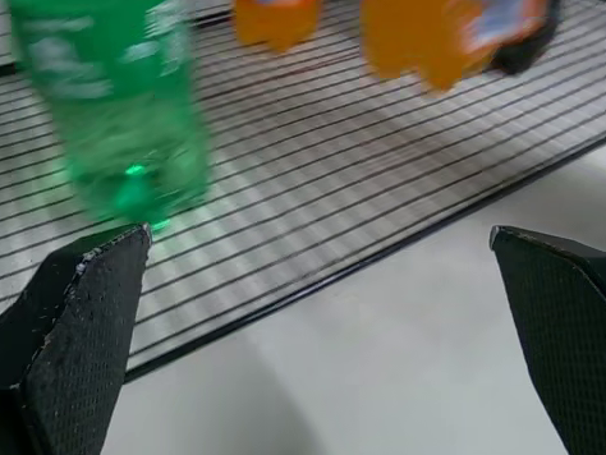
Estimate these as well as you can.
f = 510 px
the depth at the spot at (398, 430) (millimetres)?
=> 154
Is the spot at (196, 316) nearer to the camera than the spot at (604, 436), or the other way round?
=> spot at (604, 436)
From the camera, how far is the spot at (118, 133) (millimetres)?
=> 184
